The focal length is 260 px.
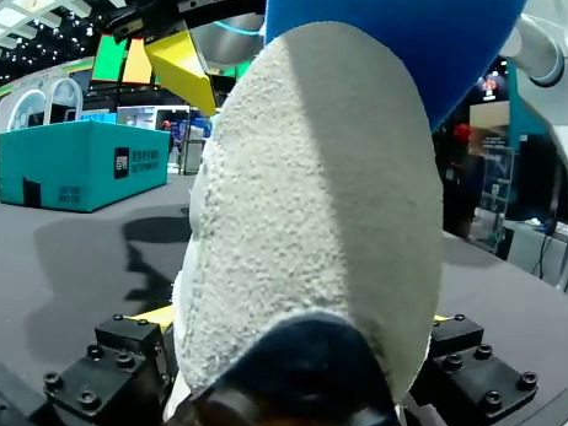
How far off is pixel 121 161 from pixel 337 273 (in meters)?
0.477

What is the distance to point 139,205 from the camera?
15.58 inches

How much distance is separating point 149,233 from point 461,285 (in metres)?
0.342

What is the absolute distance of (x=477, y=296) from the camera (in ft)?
0.598

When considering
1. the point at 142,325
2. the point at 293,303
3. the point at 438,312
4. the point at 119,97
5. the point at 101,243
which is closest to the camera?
the point at 293,303

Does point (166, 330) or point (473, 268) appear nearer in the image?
point (166, 330)

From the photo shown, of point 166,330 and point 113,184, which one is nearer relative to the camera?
point 166,330

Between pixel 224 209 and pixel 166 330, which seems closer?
pixel 224 209

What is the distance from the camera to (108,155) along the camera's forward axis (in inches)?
13.88

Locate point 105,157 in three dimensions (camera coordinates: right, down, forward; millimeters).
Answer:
(-291, -88, 342)

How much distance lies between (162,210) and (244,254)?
1.254ft

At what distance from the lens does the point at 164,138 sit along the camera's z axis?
0.593 metres

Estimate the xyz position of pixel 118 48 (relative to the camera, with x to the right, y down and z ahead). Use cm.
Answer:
(-368.9, -356.5, 397.5)

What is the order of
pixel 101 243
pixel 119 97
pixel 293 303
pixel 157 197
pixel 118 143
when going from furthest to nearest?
1. pixel 119 97
2. pixel 157 197
3. pixel 118 143
4. pixel 101 243
5. pixel 293 303

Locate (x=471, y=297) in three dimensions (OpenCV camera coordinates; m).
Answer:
(0.166, 0.077, 0.180)

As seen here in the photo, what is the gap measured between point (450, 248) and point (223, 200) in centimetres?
38.2

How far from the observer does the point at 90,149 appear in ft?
0.978

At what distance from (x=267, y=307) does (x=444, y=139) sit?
2907mm

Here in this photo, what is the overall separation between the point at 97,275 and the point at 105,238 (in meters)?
0.090

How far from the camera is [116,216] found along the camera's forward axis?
1.058 ft

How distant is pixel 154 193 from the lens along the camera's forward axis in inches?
20.34

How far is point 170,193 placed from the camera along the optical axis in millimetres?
530

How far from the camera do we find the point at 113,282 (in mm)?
161
